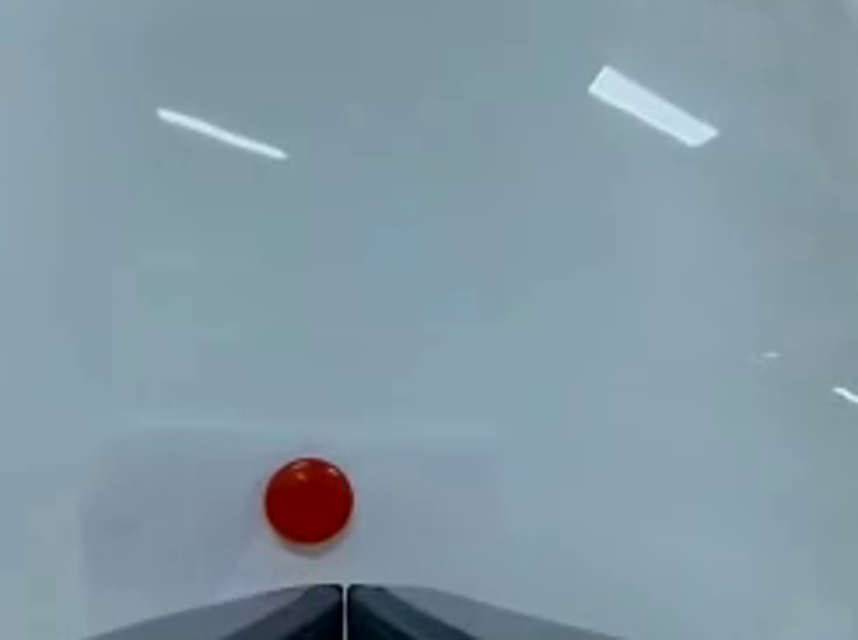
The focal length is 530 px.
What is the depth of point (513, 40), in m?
0.194
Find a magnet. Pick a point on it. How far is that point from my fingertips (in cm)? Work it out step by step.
Where the fingertips would meet: pixel (398, 567), depth ≈ 11.0 cm
Magnet: pixel (306, 501), depth ≈ 17.6 cm
Ahead = object depth − fingertip depth = 17.6 − 11.0 = 6.6 cm
Right of the fingertips ≈ -2.7 cm
Down from the fingertips ≈ 0.8 cm
Total distance = √(ahead² + right² + down²) = √(6.6² + (-2.7)² + 0.8²) = 7.2 cm
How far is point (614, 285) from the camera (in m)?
0.199
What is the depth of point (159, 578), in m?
0.167
